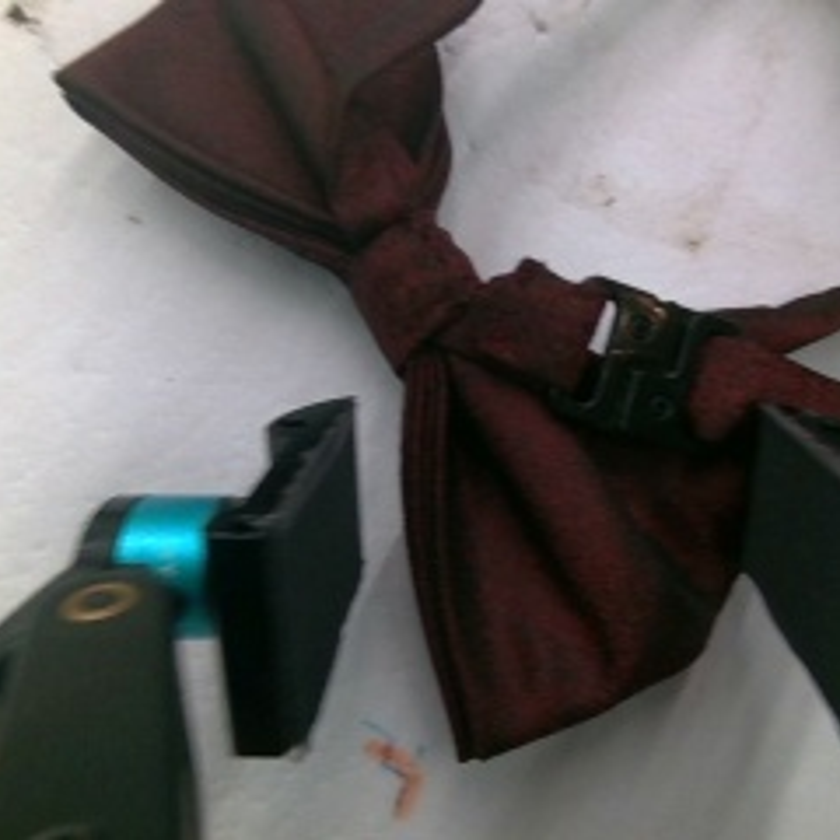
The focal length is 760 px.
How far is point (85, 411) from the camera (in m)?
0.12
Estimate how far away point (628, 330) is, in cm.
9.9
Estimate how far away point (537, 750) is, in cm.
10.8
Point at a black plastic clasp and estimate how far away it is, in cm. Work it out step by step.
Pixel: (631, 407)
Opposite edges: (619, 431), (665, 303)
Size in pixels = √((665 − 619)² + (431 − 303)²) = 136 px
Real size ≈ 1.8 cm
Depth = focal length × real size / size in pixels = 760 × 1.8 / 136 = 10.1 cm
